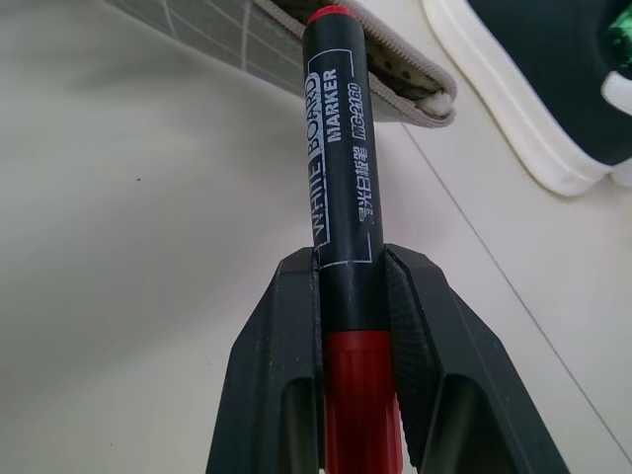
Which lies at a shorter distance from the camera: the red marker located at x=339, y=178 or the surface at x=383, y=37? red marker located at x=339, y=178
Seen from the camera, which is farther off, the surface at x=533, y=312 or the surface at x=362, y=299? surface at x=533, y=312
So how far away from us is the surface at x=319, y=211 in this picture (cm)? 9.2
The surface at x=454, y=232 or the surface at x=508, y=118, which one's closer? surface at x=454, y=232
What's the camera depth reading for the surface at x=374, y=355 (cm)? 7.8
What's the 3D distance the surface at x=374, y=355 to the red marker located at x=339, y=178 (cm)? 4.0
